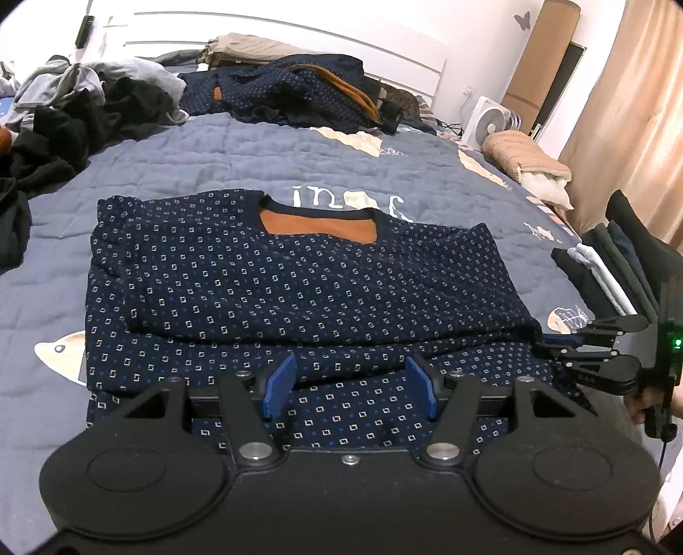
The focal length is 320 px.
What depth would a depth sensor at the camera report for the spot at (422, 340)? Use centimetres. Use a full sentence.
The image puts the spot at (422, 340) at a depth of 26.2 centimetres.
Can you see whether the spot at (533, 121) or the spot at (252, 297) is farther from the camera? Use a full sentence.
Of the spot at (533, 121) and the spot at (252, 297), the more distant from the viewpoint is the spot at (533, 121).
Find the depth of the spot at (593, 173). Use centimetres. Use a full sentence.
The spot at (593, 173) has a depth from the camera of 123.9 centimetres.
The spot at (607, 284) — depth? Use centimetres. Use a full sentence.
The spot at (607, 284) lies at roughly 45.4 centimetres from the camera.
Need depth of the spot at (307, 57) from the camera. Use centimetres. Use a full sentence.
By my estimate, the spot at (307, 57) is 76.8 centimetres from the camera.
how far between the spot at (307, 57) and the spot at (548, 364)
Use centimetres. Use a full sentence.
The 3D distance between the spot at (307, 57) and the spot at (548, 364) comes to 95.2 centimetres.
